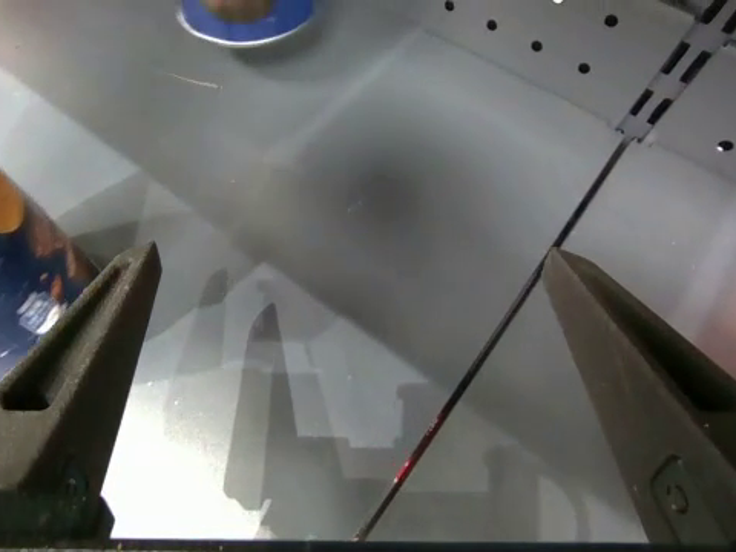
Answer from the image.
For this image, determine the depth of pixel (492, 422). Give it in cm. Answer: 19.8 centimetres
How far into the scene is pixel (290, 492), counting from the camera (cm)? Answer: 17.6 centimetres
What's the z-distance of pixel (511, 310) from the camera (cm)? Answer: 22.0 centimetres
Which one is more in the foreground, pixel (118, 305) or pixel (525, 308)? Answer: Pixel (118, 305)
